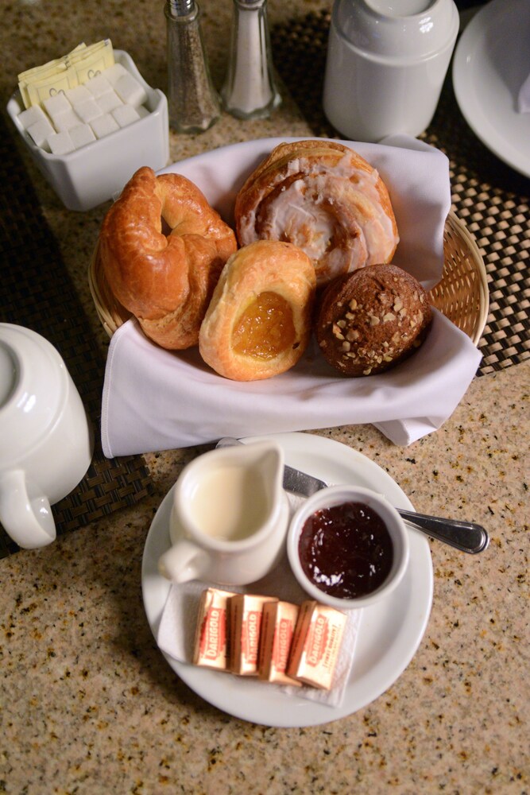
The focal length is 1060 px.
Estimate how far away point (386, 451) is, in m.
0.658
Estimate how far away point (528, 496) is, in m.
0.651
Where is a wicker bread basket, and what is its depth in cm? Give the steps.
Position in the image: (444, 295)
Edges: (94, 298), (485, 279)
Apparent size = sqrt((485 - 94)**2 + (298 - 279)**2) = 391 px
True size ~ 24.6 cm
Depth = focal length * true size / apparent size = 1060 * 24.6 / 391 = 66.7 cm
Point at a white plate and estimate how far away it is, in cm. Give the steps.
Position in the image: (377, 622)
Edges: (237, 715), (396, 486)
Apparent size = sqrt((396 - 237)**2 + (715 - 486)**2) = 279 px
True size ~ 15.3 cm
Depth = focal length * true size / apparent size = 1060 * 15.3 / 279 = 58.1 cm
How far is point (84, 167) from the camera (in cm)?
68.6
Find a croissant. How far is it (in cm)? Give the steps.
Position in the image: (164, 255)
Edges: (151, 169), (175, 349)
Apparent size = sqrt((175 - 151)**2 + (349 - 169)**2) = 182 px
True size ~ 10.9 cm
Depth = focal length * true size / apparent size = 1060 * 10.9 / 182 = 63.5 cm
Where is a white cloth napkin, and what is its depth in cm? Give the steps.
Position in the image: (311, 387)
Edges: (104, 451), (441, 266)
Apparent size = sqrt((441 - 104)**2 + (451 - 266)**2) = 384 px
True size ~ 23.0 cm
Depth = focal length * true size / apparent size = 1060 * 23.0 / 384 = 63.5 cm
